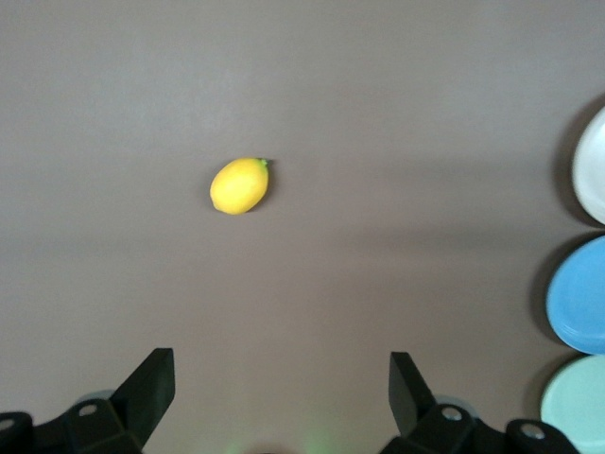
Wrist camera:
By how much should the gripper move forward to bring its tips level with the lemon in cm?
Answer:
30.6
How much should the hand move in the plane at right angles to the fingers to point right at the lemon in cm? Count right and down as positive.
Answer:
-7.4, -8.9
